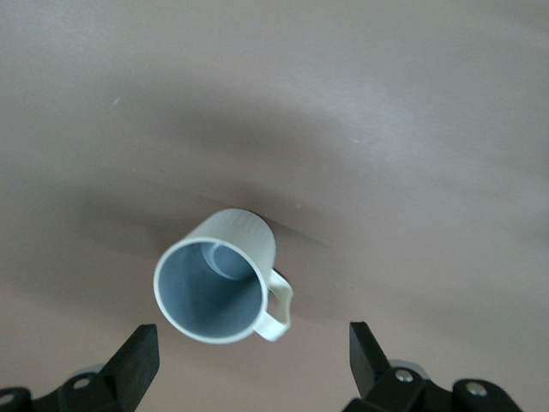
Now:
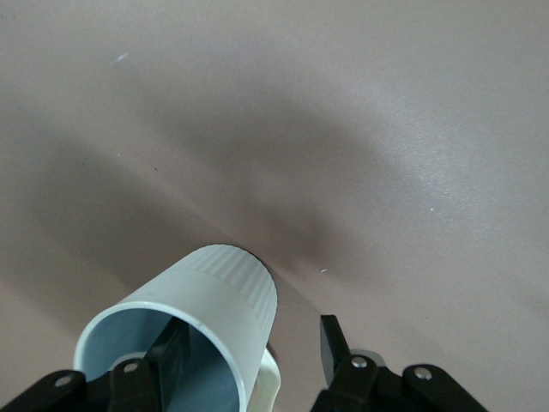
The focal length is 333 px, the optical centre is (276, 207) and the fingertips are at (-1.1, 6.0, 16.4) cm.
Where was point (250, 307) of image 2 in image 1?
[254, 236]
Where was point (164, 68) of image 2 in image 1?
[148, 100]
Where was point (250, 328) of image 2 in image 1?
[258, 248]
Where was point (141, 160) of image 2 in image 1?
[150, 169]
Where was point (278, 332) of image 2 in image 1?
[281, 260]
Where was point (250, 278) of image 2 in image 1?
[249, 221]
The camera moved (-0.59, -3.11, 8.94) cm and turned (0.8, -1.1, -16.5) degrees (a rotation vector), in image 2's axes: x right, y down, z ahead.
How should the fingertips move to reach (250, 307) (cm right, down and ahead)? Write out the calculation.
Match in image 1: (254, 236)
Lens distortion: small
Without the rotation = (254, 236) rotated by (-0.8, 1.1, 16.5) degrees = (252, 234)
Shift in y = 234 - 307 = -73 px
Pixels from centre = 234 - 207 = 27 px
Depth = (focal length × move down - pixels from centre × move ahead) / shift = (333 × (-3.11) - 27 × 8.94) / (-73) = (-1035.63 - 241.38) / (-73) = -1277.01 / (-73) = 17.5 cm
Right of the camera = (x - centre x) × depth / focal length = (250 - 276) × 17.5 / 333 = -1.4 cm
Down from the camera = (y - centre y) × depth / focal length = (307 - 207) × 17.5 / 333 = 5.3 cm
From the fingertips = (right, down, depth) - fingertips = (-1.4, 5.3, 17.5) - (-1.1, 6.0, 16.4) = (-0.3, -0.7, 1.1) cm
Would the fingertips close on that exact spot? maybe
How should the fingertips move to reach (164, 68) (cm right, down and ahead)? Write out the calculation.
Match in image 1: (148, 100)
Lens distortion: small
Without the rotation = (148, 100) rotated by (-0.8, 1.1, 16.5) degrees = (190, 75)
Shift in x = 190 - 164 = 26 px
Pixels from centre = 190 - 276 = -86 px
Depth = (focal length × move right - pixels from centre × move ahead) / shift = (333 × (-0.59) - (-86) × 8.94) / 26 = (-196.47 - (-768.84)) / 26 = 572.37 / 26 = 22.0 cm
Right of the camera ≈ -7.5 cm
Down from the camera ≈ -9.3 cm
From the fingertips = (right, down, depth) - fingertips = (-7.5, -9.3, 22.0) - (-1.1, 6.0, 16.4) = (-6.4, -15.3, 5.6) cm
Would the fingertips close on that exact spot? no
